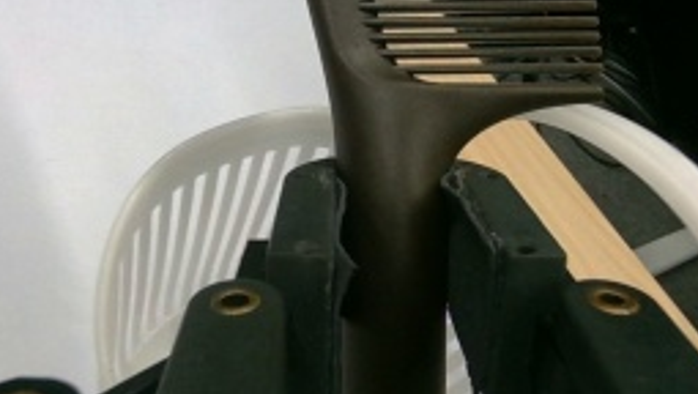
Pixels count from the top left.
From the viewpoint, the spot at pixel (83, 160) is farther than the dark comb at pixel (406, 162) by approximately fourteen centimetres.
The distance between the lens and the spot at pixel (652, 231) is one hundred thirty-eight centimetres.
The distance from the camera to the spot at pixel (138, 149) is twenty-four centimetres.
